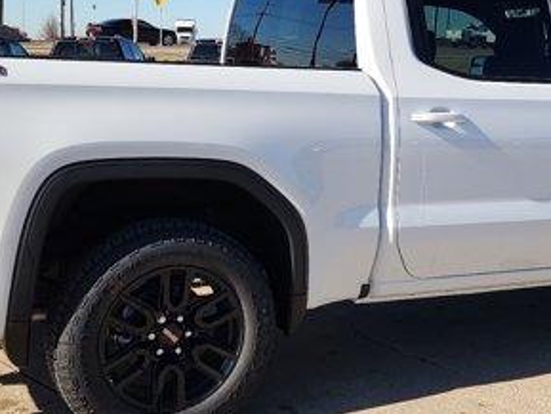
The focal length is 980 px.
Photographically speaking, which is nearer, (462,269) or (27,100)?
(27,100)

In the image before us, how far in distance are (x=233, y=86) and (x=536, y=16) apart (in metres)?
1.57

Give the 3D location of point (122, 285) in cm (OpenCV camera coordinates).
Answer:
(-53, 27, 352)

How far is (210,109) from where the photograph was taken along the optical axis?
11.6ft

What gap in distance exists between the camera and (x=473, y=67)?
408cm

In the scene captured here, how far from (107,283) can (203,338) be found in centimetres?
47

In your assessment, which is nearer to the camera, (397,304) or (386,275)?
(386,275)

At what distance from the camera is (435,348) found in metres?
4.91

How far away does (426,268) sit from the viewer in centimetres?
401

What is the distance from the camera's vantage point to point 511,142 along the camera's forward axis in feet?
13.2

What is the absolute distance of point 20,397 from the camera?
13.9 feet

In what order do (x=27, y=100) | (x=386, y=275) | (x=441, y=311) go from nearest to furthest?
1. (x=27, y=100)
2. (x=386, y=275)
3. (x=441, y=311)

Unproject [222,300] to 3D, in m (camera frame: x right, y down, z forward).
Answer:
(-0.20, 0.35, 3.75)

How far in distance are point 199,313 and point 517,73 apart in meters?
1.71

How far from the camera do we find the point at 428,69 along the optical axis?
395cm

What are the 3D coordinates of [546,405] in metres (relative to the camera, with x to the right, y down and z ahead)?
(1.15, 0.84, 4.15)

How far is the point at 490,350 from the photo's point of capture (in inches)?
193

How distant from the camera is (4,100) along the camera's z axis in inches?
129

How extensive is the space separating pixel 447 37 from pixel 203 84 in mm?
1143

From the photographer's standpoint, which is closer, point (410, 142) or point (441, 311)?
point (410, 142)

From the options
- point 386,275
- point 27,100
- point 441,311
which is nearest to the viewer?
point 27,100

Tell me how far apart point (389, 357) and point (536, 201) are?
112 centimetres

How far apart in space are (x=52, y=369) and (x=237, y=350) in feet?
2.21
